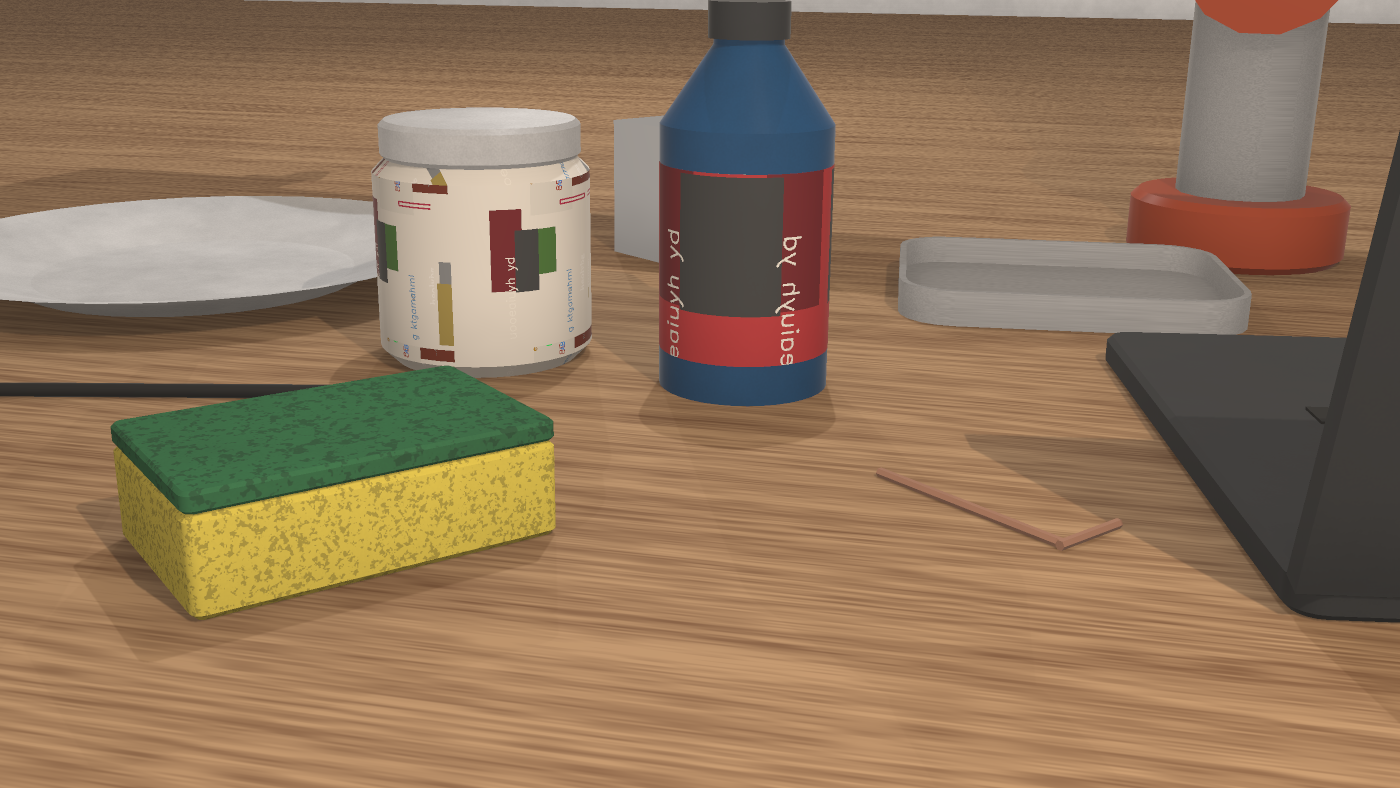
<question>whether the bottle at <745, 219> is farther from the viewer than the hex key at <999, 517>
(Y/N)</question>
<answer>Y.</answer>
<question>Is the jar at <482, 239> less than 84 cm from the camera? (Y/N)</question>
<answer>Y.</answer>
<question>Could you check if the spot at pixel <1330, 352> is closer to the camera than 30 cm? (Y/N)</question>
<answer>N.</answer>
<question>Can you tell how far the sponge at <330, 485> is from the camera, in centimeters? Number only.</question>
<answer>36.9</answer>
<question>From where this photo was taken, how far away is the spot at pixel <655, 362>, in centimeters? Number only.</question>
<answer>58.5</answer>
<question>Of the two, the spot at pixel <800, 78> and the spot at pixel <34, 148>, which is closest to the camera?</question>
<answer>spot at pixel <800, 78></answer>
